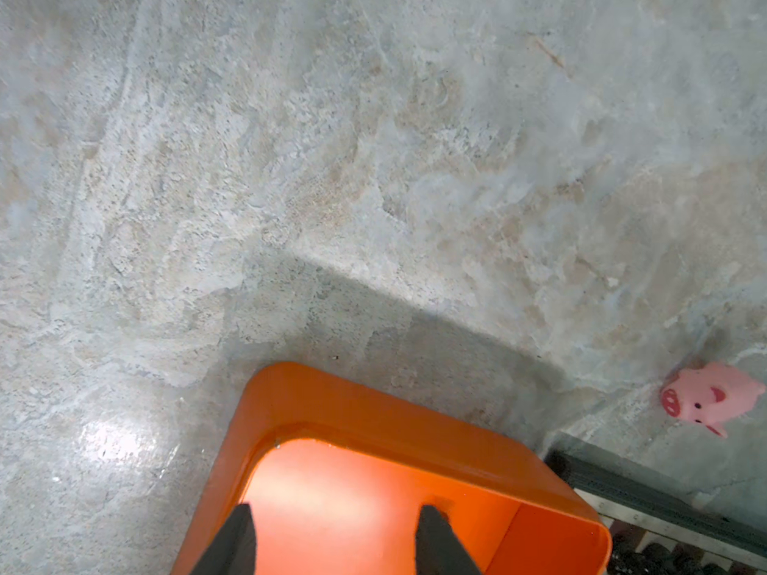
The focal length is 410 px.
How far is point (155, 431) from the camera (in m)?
0.20
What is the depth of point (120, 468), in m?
0.20
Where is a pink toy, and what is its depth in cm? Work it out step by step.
Pixel: (714, 393)
Edge pixels: (696, 423), (726, 365)
Size in pixels = √((726 − 696)² + (423 − 365)²) = 65 px
Real size ≈ 3.8 cm
Distance = focal length × real size / size in pixels = 410 × 3.8 / 65 = 24.0 cm
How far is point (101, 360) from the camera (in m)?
0.18
